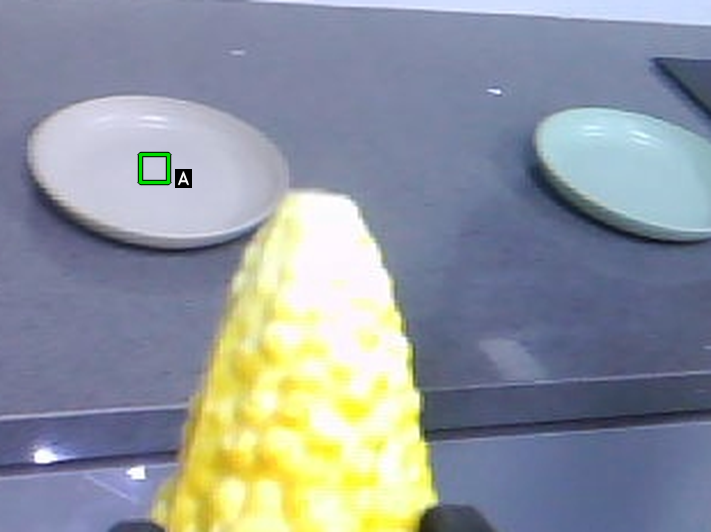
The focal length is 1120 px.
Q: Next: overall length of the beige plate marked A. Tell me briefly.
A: Tip to tip, the beige plate marked A measures about 19.8 centimetres.
